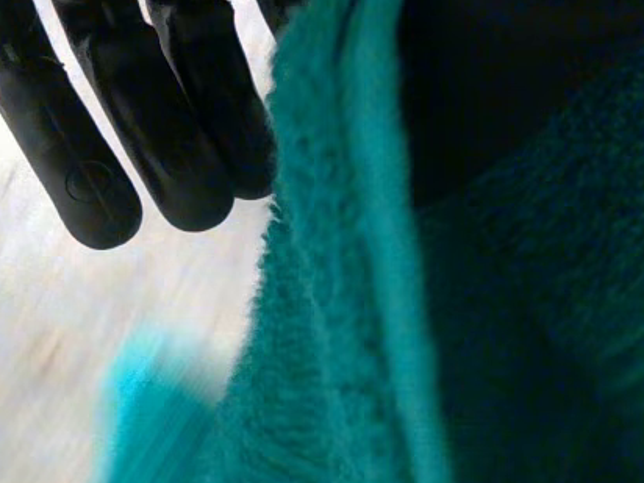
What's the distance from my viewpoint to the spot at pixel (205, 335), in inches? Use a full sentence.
The spot at pixel (205, 335) lies at roughly 21.2 in from the camera.
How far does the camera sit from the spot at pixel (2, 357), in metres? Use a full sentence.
The camera sees the spot at pixel (2, 357) at a depth of 0.485 m.
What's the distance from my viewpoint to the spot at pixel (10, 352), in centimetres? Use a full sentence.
The spot at pixel (10, 352) has a depth from the camera of 48.8 cm.
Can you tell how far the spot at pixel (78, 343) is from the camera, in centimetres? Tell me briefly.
The spot at pixel (78, 343) sits 50.6 cm from the camera.
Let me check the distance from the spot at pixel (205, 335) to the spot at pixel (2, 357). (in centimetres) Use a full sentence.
A string stretched from the spot at pixel (205, 335) to the spot at pixel (2, 357) would measure 17.0 cm.
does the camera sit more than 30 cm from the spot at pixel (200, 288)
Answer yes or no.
Yes.
